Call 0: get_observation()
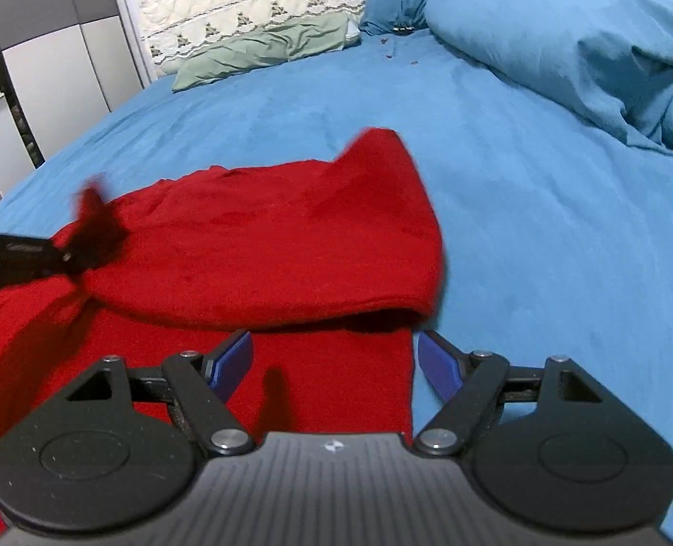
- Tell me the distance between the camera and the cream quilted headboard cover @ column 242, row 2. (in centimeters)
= 108.7
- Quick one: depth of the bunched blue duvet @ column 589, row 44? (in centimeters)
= 23.7
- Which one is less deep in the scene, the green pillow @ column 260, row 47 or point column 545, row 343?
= point column 545, row 343
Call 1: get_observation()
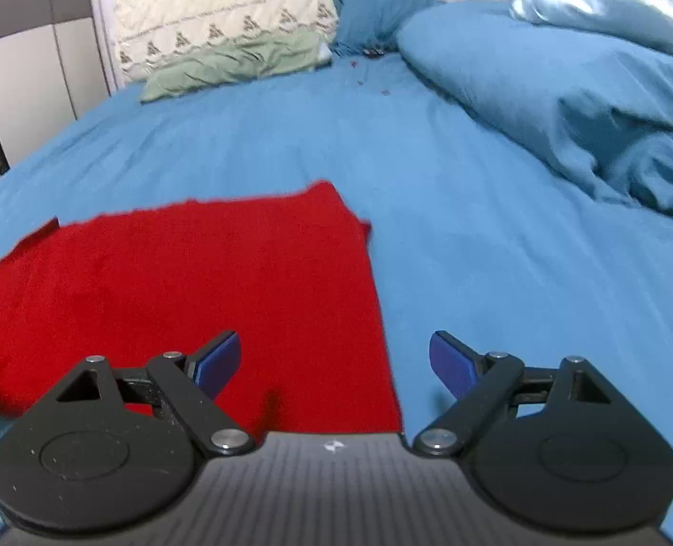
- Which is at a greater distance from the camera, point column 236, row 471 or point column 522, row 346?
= point column 522, row 346
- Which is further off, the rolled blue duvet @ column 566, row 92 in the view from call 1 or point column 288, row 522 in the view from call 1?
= rolled blue duvet @ column 566, row 92 in the view from call 1
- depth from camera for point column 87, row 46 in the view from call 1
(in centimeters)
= 113.3
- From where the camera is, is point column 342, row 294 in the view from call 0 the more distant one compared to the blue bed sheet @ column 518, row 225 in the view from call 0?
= No
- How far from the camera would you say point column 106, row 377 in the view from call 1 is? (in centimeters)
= 7.3
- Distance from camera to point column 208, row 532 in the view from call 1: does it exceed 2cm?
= Yes
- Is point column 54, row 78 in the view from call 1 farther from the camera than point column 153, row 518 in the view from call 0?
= Yes
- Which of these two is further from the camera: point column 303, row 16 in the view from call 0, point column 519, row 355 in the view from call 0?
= point column 303, row 16 in the view from call 0
